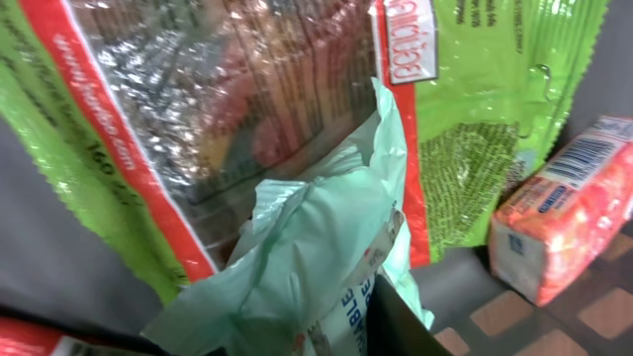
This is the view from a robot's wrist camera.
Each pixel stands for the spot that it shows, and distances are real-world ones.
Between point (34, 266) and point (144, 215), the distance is 37 mm.
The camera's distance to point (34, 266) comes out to 96 mm.
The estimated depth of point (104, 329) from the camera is 110 mm.
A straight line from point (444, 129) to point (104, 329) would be 132 mm long.
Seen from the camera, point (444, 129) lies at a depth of 98 mm.
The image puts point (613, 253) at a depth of 147 mm.
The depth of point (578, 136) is 135 mm.
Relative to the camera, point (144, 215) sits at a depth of 97 mm.
